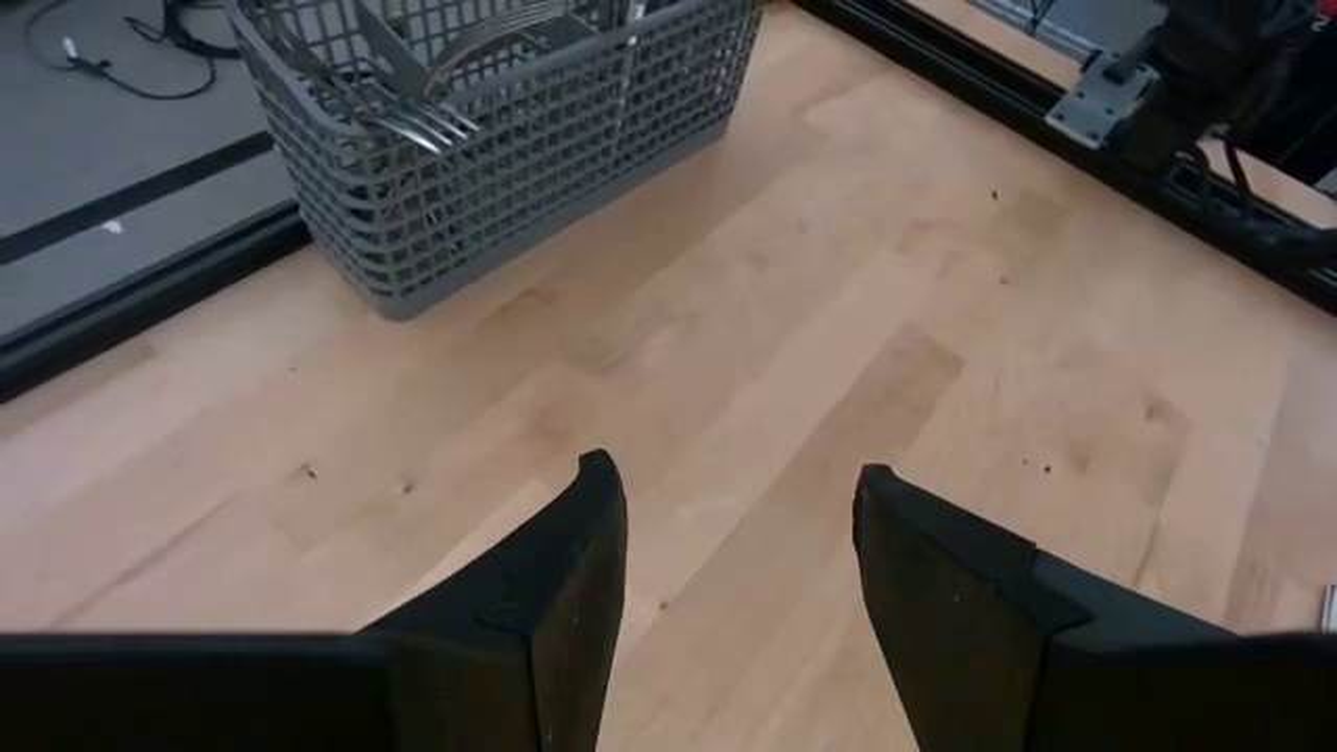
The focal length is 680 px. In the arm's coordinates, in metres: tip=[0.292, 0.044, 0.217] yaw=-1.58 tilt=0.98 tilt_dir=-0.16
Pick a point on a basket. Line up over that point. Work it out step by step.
Basket: at (592, 107)
Going straight down, the gripper lands at: (589, 723)
Offset right in the picture ~ -0.029 m
Offset up in the picture ~ 0.302 m
Picture right, in the arm's axes = (cos(yaw), sin(yaw)) = (cos(-1.58), sin(-1.58)) = (-0.009, -1.000)
Picture up, in the arm's axes = (-sin(yaw), cos(yaw)) = (1.000, -0.009)
Move = offset right * picture right + offset up * picture up = -0.029 * (-0.009, -1.000) + 0.302 * (1.000, -0.009) = (0.302, 0.026) m
Goal = tip + move = (0.292, 0.044) + (0.302, 0.026) = (0.594, 0.070) m
Length of the move = sqrt(0.302**2 + 0.026**2) = 0.303 m
Lined up to begin with (within 0.02 m)? 0.303 >= 0.02, so no
